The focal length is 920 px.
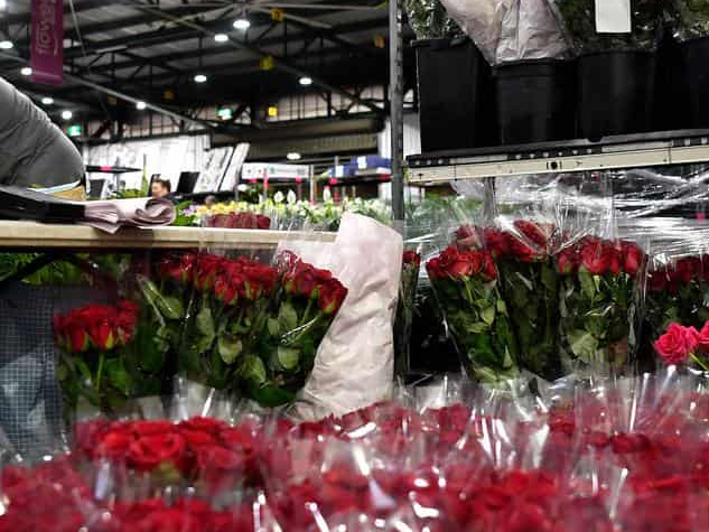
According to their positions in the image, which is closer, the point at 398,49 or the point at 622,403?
the point at 622,403

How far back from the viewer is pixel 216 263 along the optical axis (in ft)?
5.73

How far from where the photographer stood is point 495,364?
7.04 ft

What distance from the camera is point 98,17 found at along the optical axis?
48.8ft

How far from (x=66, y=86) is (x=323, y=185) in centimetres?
1106

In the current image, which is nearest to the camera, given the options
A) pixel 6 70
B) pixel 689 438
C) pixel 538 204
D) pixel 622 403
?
pixel 689 438

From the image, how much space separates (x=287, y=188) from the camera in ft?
35.4

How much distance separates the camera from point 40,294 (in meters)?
2.03

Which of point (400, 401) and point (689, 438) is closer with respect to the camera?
point (689, 438)

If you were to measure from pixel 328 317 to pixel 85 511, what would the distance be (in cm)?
96

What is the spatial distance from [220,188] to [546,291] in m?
5.34

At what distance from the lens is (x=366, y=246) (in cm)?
194

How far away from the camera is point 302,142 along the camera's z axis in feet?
61.0

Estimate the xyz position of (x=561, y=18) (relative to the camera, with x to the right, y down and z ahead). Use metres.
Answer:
(0.57, -0.68, 2.52)

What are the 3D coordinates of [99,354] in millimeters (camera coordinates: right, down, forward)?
(-427, 147, 1541)

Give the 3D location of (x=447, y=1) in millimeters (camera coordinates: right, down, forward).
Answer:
(262, -746, 2589)

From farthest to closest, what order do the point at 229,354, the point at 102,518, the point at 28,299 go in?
1. the point at 28,299
2. the point at 229,354
3. the point at 102,518

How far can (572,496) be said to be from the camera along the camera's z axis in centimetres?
91

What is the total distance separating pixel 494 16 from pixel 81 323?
1.57m

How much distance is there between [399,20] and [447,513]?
240 cm

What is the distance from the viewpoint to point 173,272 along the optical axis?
176 cm

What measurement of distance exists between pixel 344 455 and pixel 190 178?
7.78 meters

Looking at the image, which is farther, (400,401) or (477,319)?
(477,319)
